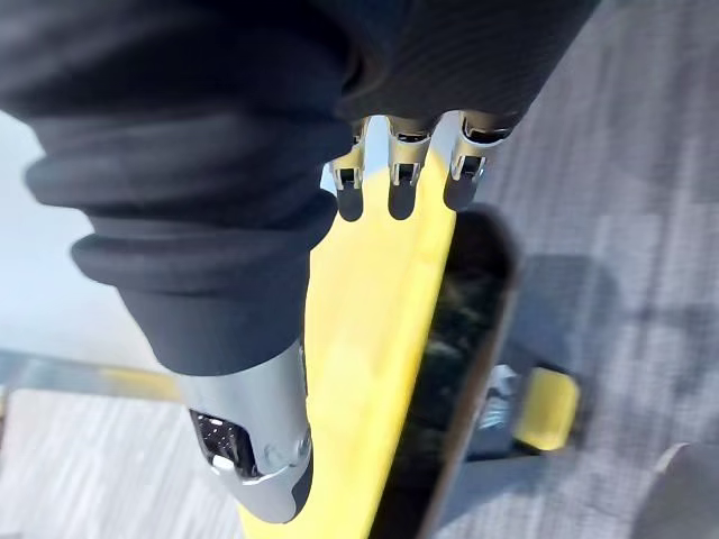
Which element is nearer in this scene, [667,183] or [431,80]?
[431,80]

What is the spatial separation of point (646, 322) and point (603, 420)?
0.150 m

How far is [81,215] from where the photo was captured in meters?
0.347

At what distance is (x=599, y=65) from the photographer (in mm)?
644

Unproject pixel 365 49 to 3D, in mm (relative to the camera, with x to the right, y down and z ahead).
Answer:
(2, -35, 50)

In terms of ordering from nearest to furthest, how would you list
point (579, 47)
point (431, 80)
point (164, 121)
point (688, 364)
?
point (164, 121), point (431, 80), point (688, 364), point (579, 47)

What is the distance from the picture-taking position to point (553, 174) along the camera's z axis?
633 millimetres

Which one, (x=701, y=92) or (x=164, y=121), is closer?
(x=164, y=121)

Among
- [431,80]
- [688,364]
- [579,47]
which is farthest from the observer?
[579,47]

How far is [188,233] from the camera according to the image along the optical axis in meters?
0.050

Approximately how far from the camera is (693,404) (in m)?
0.417

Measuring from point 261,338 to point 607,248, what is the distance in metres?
0.638

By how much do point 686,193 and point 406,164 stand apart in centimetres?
59.0

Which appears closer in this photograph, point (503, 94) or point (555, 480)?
point (503, 94)

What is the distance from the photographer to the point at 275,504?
0.265 feet

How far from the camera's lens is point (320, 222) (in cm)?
6.3

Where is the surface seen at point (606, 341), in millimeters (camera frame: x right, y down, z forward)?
(370, 87, 494)

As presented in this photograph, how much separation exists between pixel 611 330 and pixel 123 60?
0.618 metres

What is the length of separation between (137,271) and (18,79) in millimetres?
26

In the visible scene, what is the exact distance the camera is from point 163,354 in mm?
62

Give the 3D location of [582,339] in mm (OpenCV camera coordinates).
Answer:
(348, 87, 513)

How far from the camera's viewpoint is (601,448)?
456mm

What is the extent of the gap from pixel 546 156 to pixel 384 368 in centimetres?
62.5
